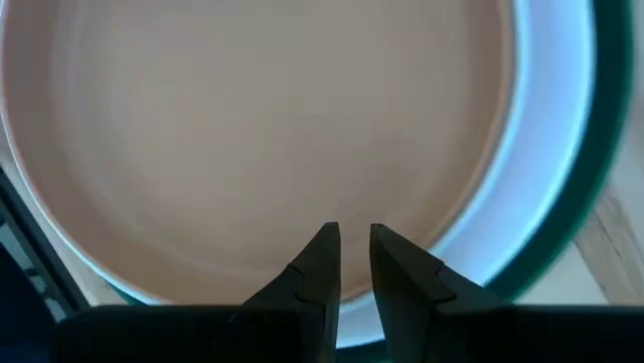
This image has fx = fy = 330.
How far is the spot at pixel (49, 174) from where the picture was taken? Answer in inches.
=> 5.7 in
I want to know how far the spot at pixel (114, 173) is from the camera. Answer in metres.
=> 0.156 m
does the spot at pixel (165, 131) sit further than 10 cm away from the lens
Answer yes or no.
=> yes
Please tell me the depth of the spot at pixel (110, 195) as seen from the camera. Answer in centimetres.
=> 15.4 cm
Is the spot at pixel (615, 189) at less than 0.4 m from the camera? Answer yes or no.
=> yes
